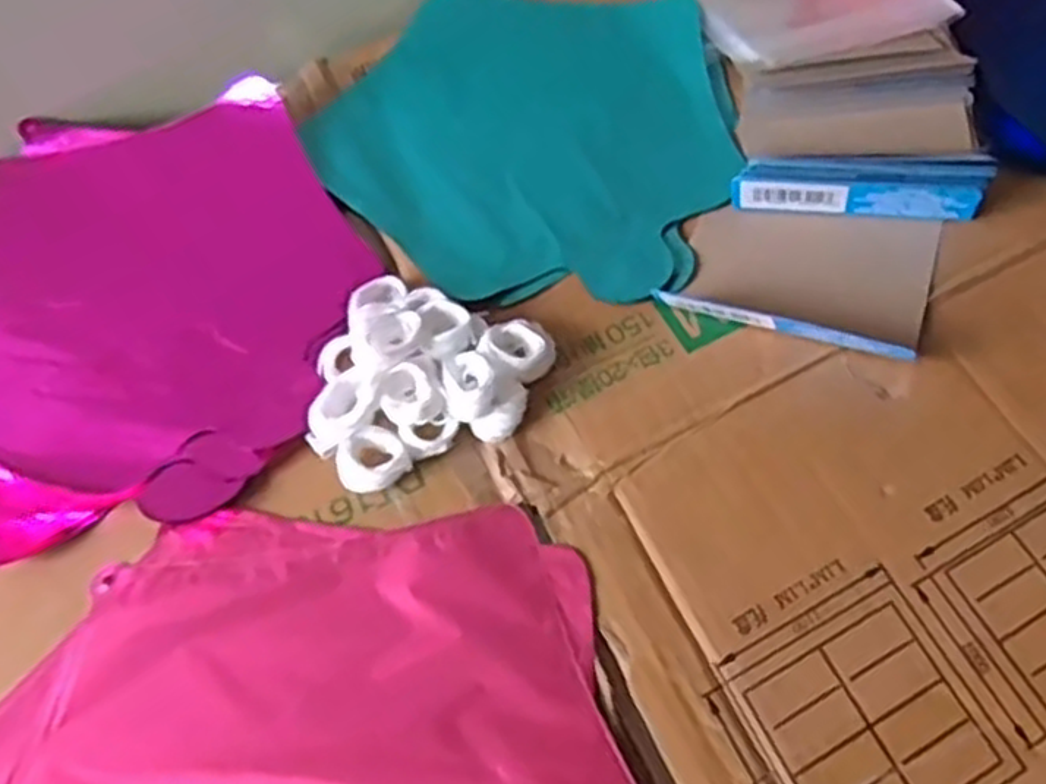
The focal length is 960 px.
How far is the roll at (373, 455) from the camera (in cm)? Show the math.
Edge pixels: (339, 480), (403, 442)
Real span ≈ 3.0 cm
Apparent span = sqrt((403 - 339)^2 + (480 - 442)^2) = 74 px
Depth = focal length * real span / apparent span = 960 * 3.0 / 74 = 38.9 cm
